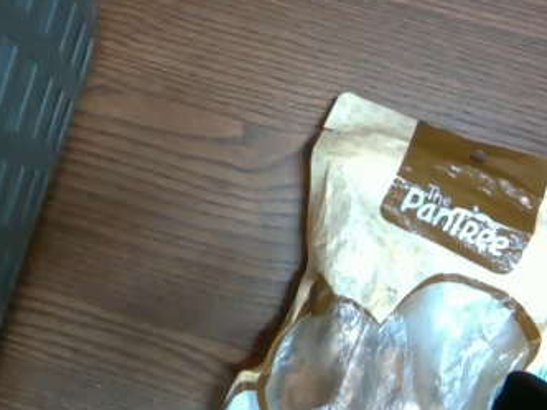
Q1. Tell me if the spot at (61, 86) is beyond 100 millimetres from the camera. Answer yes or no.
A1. Yes

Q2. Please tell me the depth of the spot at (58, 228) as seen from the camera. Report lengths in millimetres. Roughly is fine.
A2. Somewhere near 293 millimetres.

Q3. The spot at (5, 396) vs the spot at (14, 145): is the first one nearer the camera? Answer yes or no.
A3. No

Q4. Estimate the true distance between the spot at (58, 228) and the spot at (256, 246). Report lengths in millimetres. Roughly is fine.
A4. Best guess: 113 millimetres.

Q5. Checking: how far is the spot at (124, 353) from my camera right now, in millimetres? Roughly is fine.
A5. About 293 millimetres.

